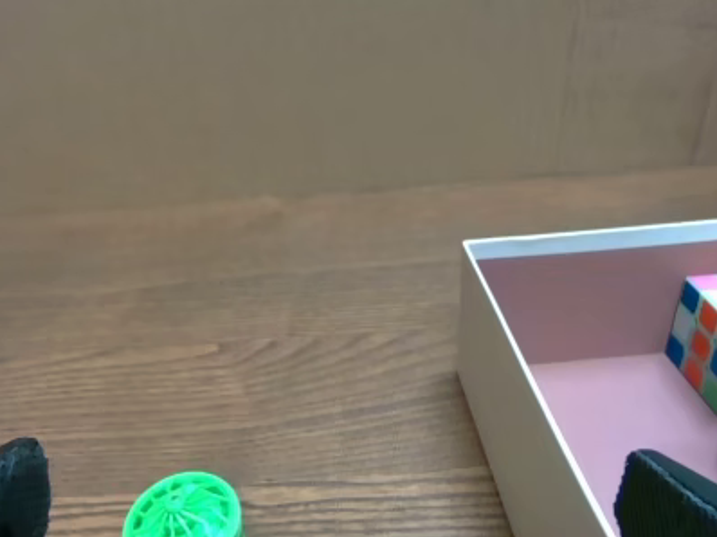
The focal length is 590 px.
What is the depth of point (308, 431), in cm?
32.7
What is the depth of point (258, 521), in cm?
28.0
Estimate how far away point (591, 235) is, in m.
0.317
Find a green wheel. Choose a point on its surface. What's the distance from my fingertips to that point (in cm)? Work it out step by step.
Where the fingertips would meet: pixel (330, 468), depth ≈ 9.5 cm
Green wheel: pixel (184, 518), depth ≈ 25.5 cm
Forward = object depth − fingertip depth = 25.5 − 9.5 = 16.0 cm
Right of the fingertips ≈ -6.5 cm
Down from the fingertips ≈ 7.9 cm
Distance = √(forward² + right² + down²) = √(16.0² + (-6.5)² + 7.9²) = 19.0 cm
